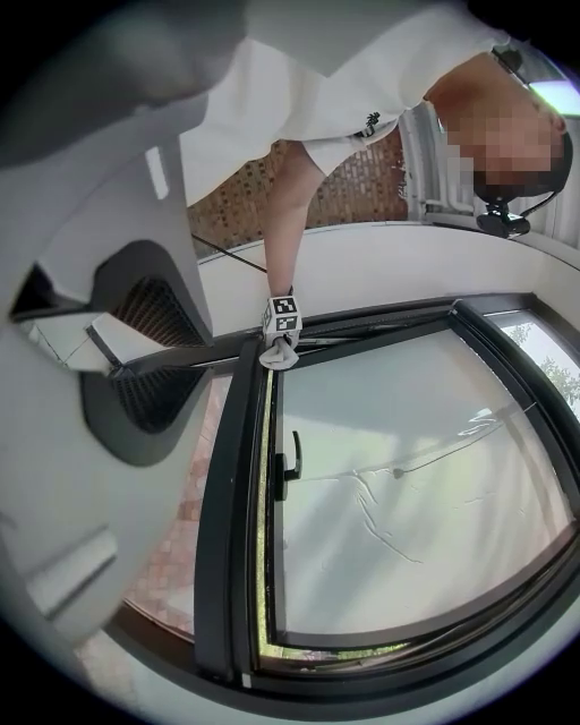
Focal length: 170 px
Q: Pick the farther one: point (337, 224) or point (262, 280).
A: Point (337, 224)
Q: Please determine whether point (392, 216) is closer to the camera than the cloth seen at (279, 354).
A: No
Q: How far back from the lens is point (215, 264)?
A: Approx. 0.441 meters
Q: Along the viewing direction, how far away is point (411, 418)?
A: Approx. 0.371 meters
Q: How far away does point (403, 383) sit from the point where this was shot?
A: Approx. 0.447 meters
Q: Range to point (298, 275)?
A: Approx. 0.484 meters
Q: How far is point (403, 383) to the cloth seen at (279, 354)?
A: Approx. 0.371 meters
